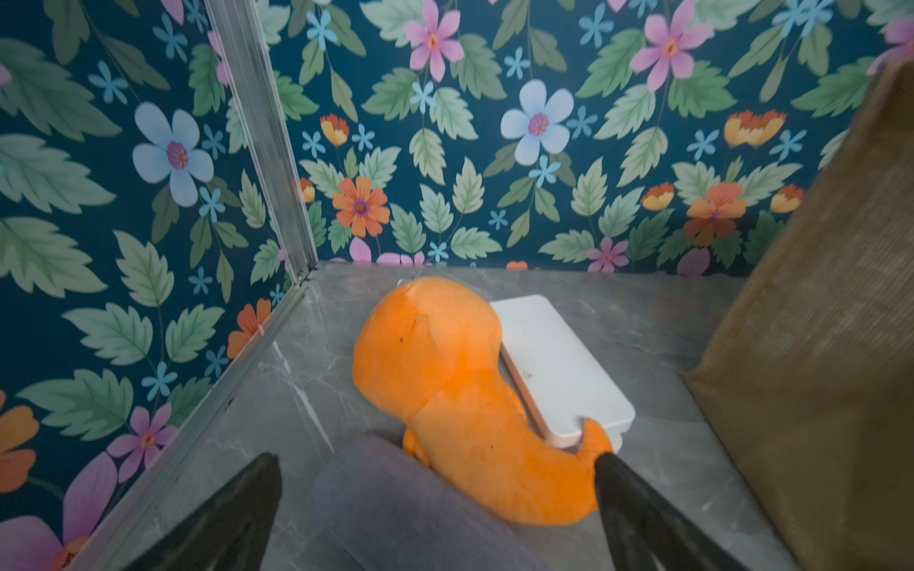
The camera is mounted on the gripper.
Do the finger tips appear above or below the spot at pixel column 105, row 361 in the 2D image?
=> below
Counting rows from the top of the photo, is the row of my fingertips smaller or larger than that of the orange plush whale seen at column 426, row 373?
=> larger
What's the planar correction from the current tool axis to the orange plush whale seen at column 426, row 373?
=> left 1.1 cm and down 6.8 cm
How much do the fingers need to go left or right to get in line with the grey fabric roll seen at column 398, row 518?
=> left 2.6 cm
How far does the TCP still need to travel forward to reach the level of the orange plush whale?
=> 11.7 cm
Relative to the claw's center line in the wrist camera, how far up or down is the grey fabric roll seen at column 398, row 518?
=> down 11.2 cm
